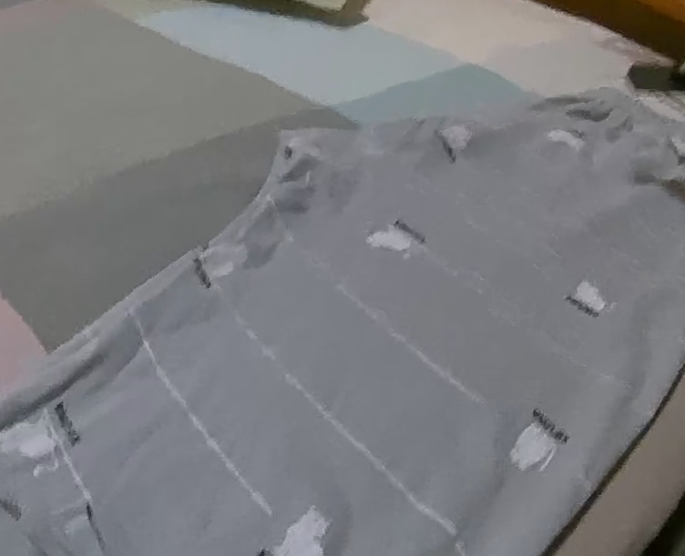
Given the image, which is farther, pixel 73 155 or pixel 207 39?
pixel 207 39

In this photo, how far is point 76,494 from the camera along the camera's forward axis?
0.19 m

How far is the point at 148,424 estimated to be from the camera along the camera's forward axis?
0.22m

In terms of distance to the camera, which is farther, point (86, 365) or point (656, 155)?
point (656, 155)

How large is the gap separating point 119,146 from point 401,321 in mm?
199

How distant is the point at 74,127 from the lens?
38.9 centimetres

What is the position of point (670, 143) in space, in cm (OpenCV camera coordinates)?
(23.8, -10.4, 44.3)

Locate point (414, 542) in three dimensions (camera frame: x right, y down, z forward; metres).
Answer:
(0.025, 0.080, 0.199)

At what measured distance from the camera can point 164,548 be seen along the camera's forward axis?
0.18 meters

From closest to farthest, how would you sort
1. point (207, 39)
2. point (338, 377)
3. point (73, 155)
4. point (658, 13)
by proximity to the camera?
point (338, 377) → point (73, 155) → point (207, 39) → point (658, 13)

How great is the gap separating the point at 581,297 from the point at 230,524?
203 mm

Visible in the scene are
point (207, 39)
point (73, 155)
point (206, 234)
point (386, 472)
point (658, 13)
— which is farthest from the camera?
point (658, 13)

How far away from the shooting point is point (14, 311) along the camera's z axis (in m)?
0.26

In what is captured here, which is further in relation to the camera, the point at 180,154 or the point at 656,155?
the point at 656,155

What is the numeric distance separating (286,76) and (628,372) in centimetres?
31.0

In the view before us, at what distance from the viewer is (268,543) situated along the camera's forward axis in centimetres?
19.1

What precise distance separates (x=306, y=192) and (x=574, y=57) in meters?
0.41

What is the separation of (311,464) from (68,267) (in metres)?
0.15

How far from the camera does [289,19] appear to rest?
1.938ft

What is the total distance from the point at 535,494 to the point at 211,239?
179 mm

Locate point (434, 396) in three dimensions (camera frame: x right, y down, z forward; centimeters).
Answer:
(3.5, 4.3, 24.9)

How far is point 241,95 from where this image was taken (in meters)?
0.44

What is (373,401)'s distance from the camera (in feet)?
0.80
